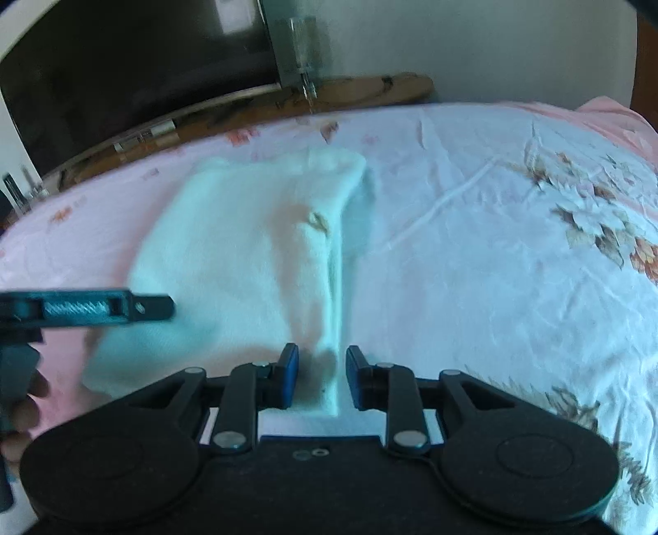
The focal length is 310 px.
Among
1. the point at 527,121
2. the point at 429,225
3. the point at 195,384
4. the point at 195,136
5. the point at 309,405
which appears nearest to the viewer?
the point at 195,384

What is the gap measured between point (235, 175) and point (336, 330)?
0.638 ft

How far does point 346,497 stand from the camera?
0.139ft

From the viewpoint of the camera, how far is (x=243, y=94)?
2.616 ft

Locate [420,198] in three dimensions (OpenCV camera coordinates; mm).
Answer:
(93, -77, 276)

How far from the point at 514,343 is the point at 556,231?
140 millimetres

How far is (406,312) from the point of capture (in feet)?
0.639

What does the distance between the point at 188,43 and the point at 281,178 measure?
0.811 m

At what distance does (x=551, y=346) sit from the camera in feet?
0.512

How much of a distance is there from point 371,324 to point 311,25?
1016 mm

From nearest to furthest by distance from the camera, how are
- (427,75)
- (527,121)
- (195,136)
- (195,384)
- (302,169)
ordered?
1. (195,384)
2. (302,169)
3. (527,121)
4. (195,136)
5. (427,75)

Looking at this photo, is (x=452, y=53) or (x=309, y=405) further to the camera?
(x=452, y=53)

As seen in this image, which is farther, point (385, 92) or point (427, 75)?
point (427, 75)

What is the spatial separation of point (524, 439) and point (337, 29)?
1207 mm

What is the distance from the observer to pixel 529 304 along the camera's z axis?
0.181m

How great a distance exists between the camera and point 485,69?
87.6 cm

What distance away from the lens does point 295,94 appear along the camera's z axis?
0.885 meters

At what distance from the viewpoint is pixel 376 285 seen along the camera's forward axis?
8.38 inches

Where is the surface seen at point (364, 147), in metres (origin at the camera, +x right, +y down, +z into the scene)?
(0.053, -0.170, 0.365)

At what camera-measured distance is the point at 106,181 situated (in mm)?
472

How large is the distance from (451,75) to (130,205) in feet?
3.864

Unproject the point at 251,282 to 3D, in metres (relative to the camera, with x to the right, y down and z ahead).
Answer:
(-0.048, 0.002, 0.198)

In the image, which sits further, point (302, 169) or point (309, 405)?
point (302, 169)
